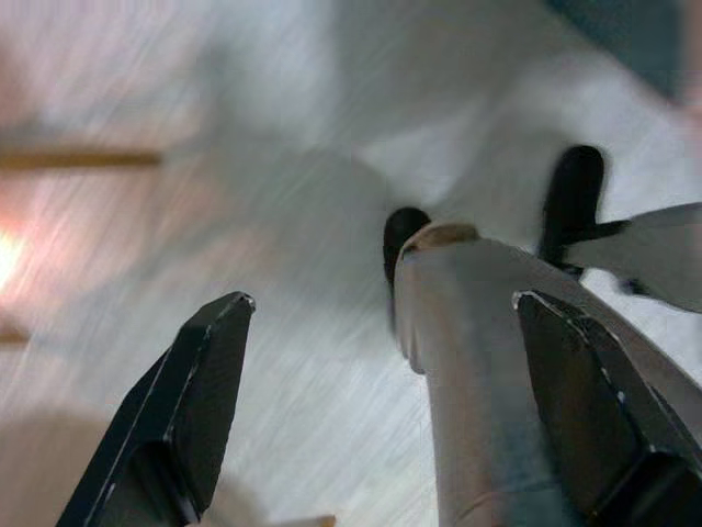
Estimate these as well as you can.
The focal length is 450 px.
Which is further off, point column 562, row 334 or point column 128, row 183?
Point column 128, row 183 is more distant.
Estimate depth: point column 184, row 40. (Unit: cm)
Roughly 53.8 cm.
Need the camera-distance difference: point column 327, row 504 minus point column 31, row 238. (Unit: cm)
Point column 327, row 504 is 9.5 cm farther back.
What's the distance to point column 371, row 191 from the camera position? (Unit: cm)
Point column 371, row 191 sits about 56.6 cm away.
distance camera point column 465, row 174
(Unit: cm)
I'd say 56.1 cm.
